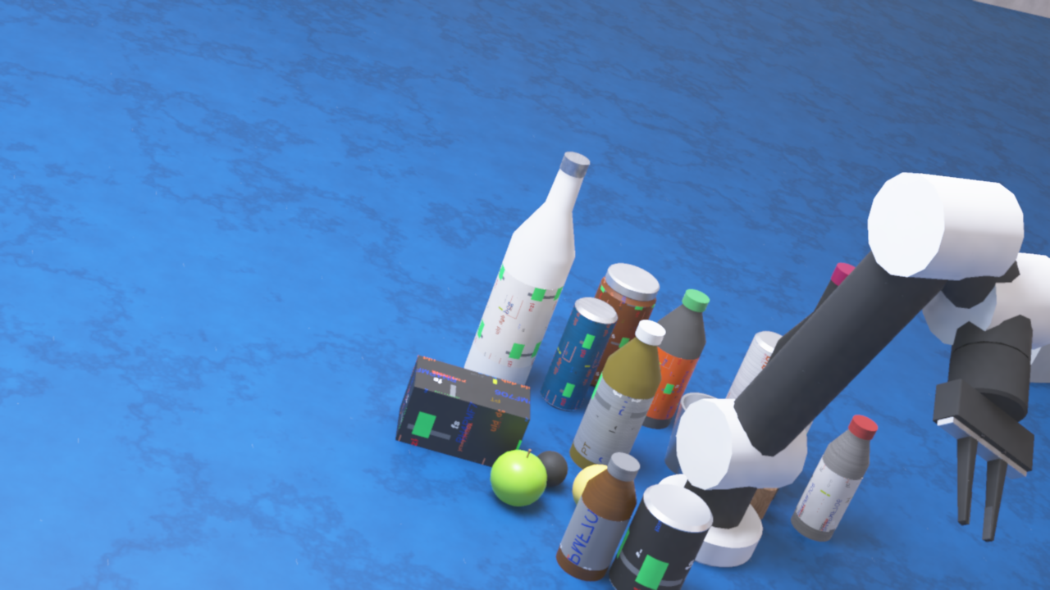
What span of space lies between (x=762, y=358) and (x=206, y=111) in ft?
2.977

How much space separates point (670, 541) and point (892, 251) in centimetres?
35.9

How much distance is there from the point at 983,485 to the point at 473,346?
721 millimetres

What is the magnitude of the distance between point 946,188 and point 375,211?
38.04 inches

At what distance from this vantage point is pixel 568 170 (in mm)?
1732

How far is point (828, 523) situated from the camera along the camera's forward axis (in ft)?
5.840

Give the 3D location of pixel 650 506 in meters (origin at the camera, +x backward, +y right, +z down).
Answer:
(-1.537, 0.124, 0.209)

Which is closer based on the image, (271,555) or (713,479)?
(271,555)

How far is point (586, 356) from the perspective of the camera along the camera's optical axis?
1817mm

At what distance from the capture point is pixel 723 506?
1666 millimetres

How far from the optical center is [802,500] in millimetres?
1793

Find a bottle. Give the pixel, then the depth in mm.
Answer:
[600, 520], 1545 mm

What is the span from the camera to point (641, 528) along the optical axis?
154.3 centimetres

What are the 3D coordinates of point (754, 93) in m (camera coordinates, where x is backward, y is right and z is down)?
(-3.224, 0.477, -0.420)

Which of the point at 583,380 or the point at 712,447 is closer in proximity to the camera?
the point at 712,447

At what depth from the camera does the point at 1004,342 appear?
1448mm

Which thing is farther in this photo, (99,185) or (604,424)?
(99,185)

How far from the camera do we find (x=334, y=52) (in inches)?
103.69
